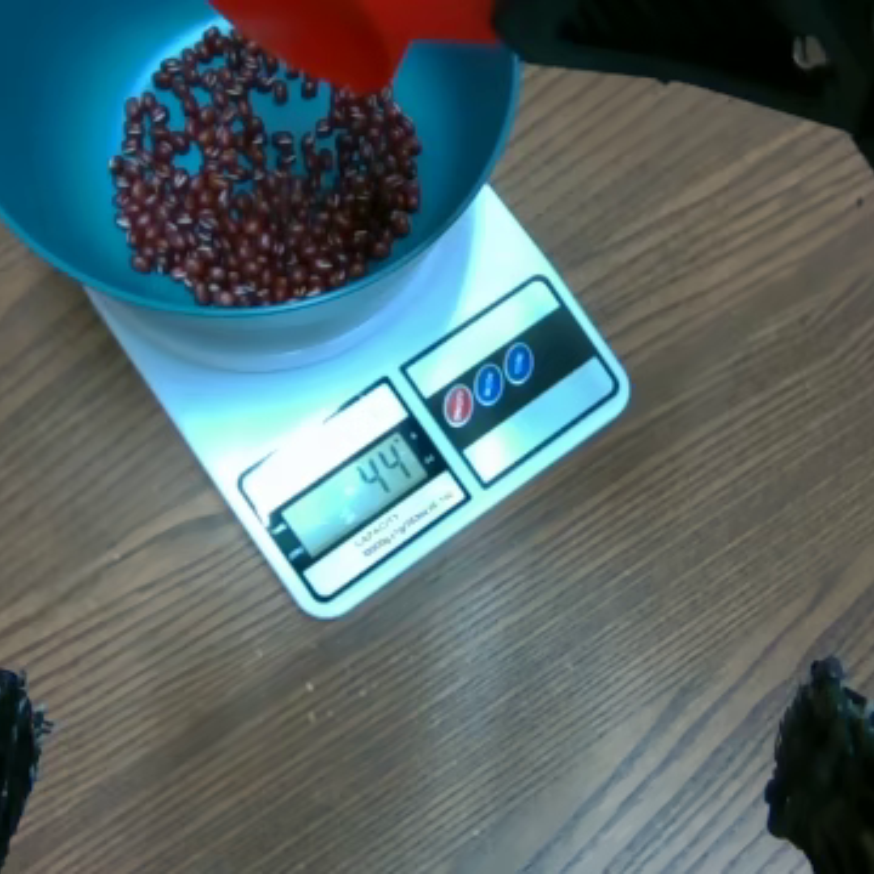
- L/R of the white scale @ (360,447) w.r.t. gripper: left
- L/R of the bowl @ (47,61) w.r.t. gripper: left
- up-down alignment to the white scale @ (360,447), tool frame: 5.9 cm down
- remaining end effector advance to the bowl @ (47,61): 21.9 cm
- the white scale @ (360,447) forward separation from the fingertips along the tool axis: 19.0 cm
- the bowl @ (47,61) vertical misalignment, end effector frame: 7.0 cm up
